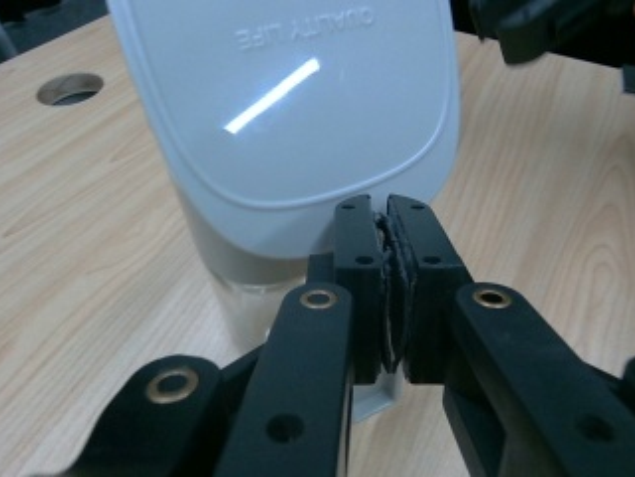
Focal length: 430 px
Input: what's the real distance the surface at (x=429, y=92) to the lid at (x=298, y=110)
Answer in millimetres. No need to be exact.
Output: 40 millimeters
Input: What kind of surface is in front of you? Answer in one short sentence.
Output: It is a light wood-grain tabletop with a round hole in it.
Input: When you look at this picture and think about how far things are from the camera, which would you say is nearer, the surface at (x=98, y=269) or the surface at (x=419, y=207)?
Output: the surface at (x=419, y=207)
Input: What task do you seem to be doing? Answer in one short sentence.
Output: I seem to be working with a lidded container, perhaps to open or move it, with my gripper right by it.
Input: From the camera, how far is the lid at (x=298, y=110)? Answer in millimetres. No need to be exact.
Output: 124 millimeters
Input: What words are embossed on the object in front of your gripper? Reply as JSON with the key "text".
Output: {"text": "QUALITY LIFE"}
